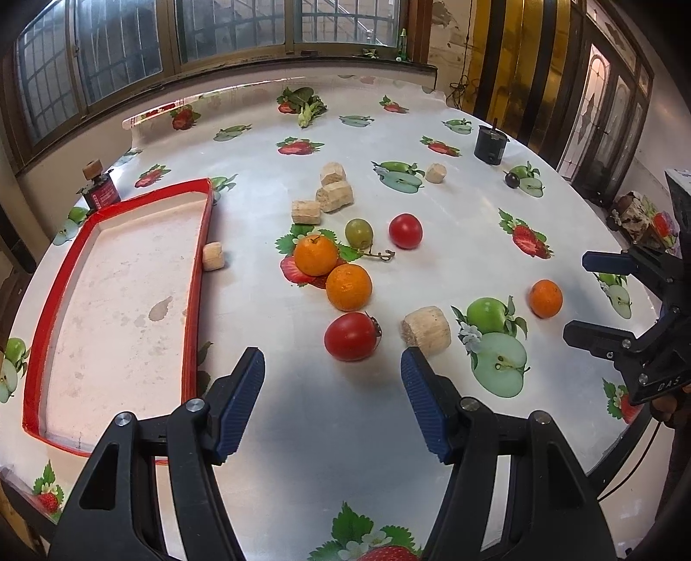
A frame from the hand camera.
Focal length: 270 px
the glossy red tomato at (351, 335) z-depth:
16.2 centimeters
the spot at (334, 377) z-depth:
17.1 centimeters
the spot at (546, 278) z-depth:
22.9 centimeters
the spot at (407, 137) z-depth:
44.8 centimeters
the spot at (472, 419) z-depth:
6.6 centimeters
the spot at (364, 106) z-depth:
57.2 centimeters
